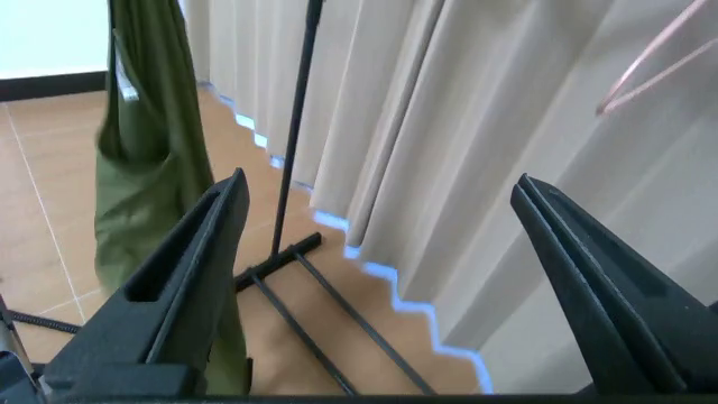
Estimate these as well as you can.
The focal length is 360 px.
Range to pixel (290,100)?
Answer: Approximately 120.4 centimetres
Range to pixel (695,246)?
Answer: Approximately 59.2 centimetres
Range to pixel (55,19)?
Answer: Approximately 145.0 centimetres
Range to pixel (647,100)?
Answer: Approximately 56.6 centimetres
